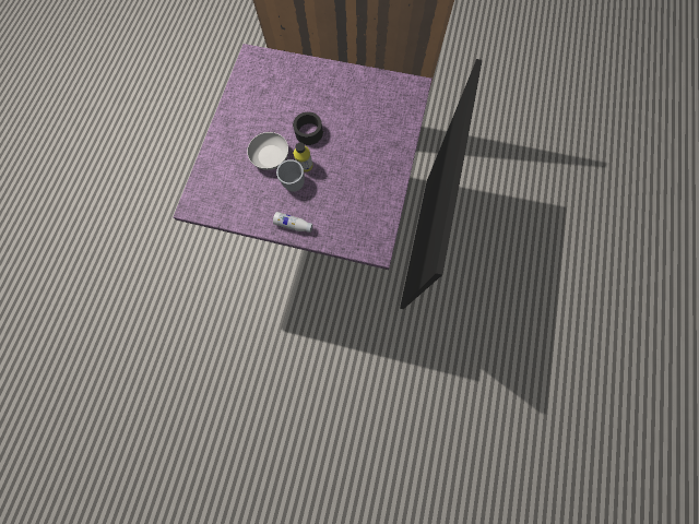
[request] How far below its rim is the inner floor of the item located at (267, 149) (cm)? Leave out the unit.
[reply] 3.6
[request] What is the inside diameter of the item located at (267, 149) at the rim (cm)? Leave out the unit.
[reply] 13.7
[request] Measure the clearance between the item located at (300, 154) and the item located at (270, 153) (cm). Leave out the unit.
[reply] 3.0
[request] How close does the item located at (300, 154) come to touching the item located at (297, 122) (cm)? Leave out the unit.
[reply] 5.3
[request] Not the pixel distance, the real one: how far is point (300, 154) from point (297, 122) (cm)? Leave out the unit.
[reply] 17.0
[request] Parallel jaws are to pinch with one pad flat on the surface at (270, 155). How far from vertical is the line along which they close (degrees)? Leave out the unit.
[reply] 0
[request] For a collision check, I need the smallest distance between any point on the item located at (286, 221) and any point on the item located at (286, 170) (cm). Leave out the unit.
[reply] 8.7
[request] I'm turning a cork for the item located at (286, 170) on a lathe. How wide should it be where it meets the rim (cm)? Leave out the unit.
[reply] 7.8
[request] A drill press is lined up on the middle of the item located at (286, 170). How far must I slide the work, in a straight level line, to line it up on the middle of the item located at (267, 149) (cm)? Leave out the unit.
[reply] 13.0
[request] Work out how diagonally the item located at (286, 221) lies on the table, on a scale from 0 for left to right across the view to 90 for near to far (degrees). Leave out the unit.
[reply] 17
